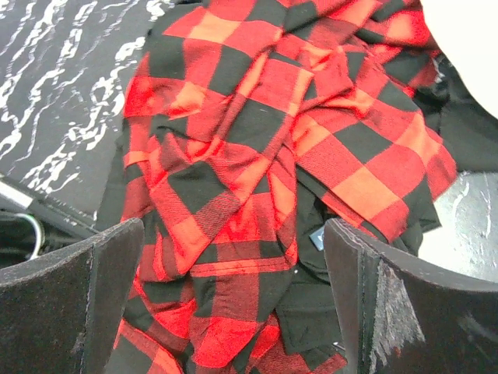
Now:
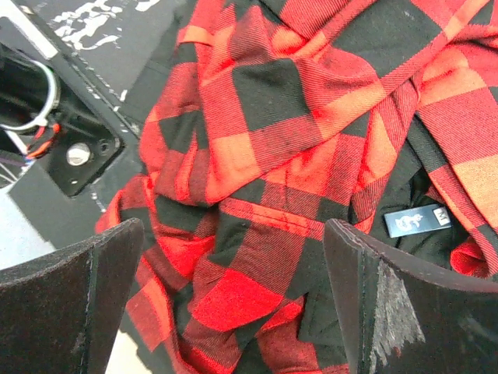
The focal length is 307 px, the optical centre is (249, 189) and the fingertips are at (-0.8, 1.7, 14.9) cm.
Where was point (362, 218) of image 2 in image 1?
[288, 245]
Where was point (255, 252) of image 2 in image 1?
[226, 297]
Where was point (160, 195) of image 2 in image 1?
[145, 281]
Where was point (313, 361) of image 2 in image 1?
[305, 367]
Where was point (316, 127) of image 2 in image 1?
[235, 196]
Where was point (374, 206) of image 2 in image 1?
[293, 234]
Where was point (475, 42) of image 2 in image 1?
[316, 107]
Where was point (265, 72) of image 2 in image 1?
[189, 173]
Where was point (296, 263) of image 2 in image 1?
[258, 294]
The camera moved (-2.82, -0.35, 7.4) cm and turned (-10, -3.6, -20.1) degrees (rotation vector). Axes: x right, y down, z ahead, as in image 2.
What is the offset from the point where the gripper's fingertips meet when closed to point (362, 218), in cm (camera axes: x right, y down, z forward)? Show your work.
Same point in image 1: (288, 245)
Lens distortion: small
Without the rotation = (288, 245) rotated by (10, 3.6, 20.1) degrees = (294, 205)
Shift in x = 294 - 362 = -68 px
Pixels from centre = 294 - 249 = 45 px
Depth = (focal length * move right - pixels from centre * move ahead) / shift = (307 * (-2.82) - 45 * 7.4) / (-68) = (-865.74 - 333) / (-68) = -1198.74 / (-68) = 17.6 cm
Right of the camera = (x - centre x) * depth / focal length = (362 - 249) * 17.6 / 307 = 6.5 cm
Down from the camera = (y - centre y) * depth / focal length = (218 - 189) * 17.6 / 307 = 1.7 cm
From the fingertips = (right, down, depth) - fingertips = (6.5, 1.7, 17.6) - (-0.8, 1.7, 14.9) = (7.3, 0.0, 2.7) cm
Is that point where the fingertips would close? no
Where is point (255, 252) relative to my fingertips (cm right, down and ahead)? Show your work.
Same point in image 1: (226, 297)
Lens distortion: small
Without the rotation = (226, 297) rotated by (10, 3.6, 20.1) degrees = (221, 230)
Shift in x = 221 - 255 = -34 px
Pixels from centre = 221 - 249 = -28 px
Depth = (focal length * move right - pixels from centre * move ahead) / shift = (307 * (-2.82) - (-28) * 7.4) / (-34) = (-865.74 - (-207.2)) / (-34) = -658.54 / (-34) = 19.4 cm
Right of the camera = (x - centre x) * depth / focal length = (255 - 249) * 19.4 / 307 = 0.4 cm
Down from the camera = (y - centre y) * depth / focal length = (252 - 189) * 19.4 / 307 = 4.0 cm
From the fingertips = (right, down, depth) - fingertips = (0.4, 4.0, 19.4) - (-0.8, 1.7, 14.9) = (1.2, 2.3, 4.5) cm
Is that point where the fingertips would close? no
